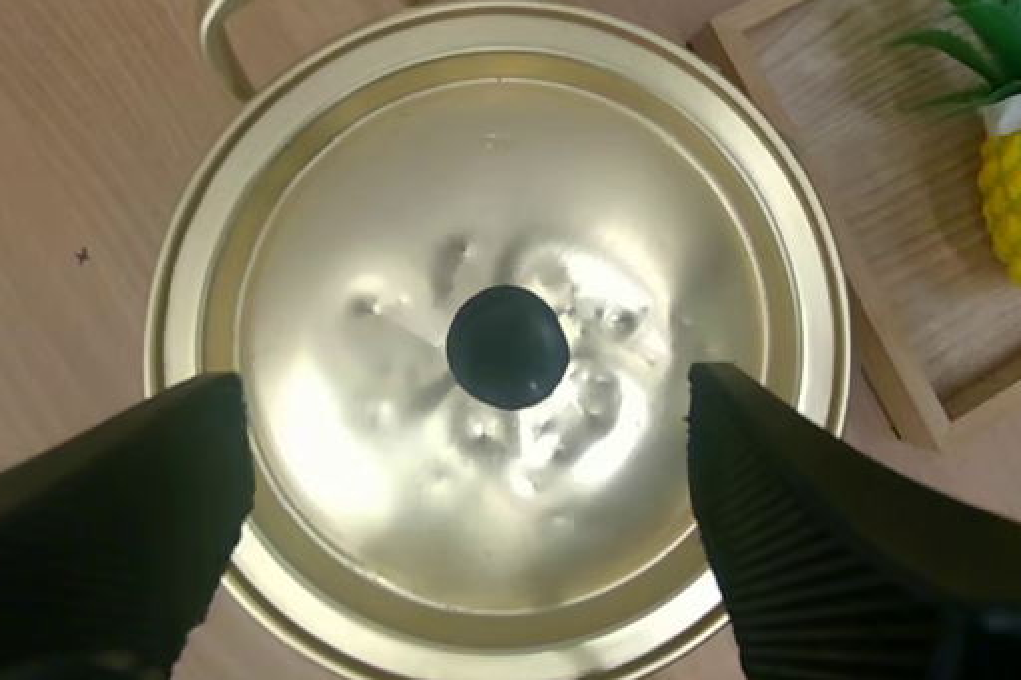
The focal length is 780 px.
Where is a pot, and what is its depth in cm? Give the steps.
Position in the image: (465, 246)
Endpoints: (353, 677), (595, 12)
Size in pixels = √((595 − 353)² + (677 − 12)²) = 708 px
Actual size ≈ 17.2 cm
Distance from the camera = focal length × actual size ÷ size in pixels = 780 × 17.2 ÷ 708 = 18.9 cm
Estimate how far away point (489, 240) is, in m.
0.19
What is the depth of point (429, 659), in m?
0.18
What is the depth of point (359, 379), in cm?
18.6
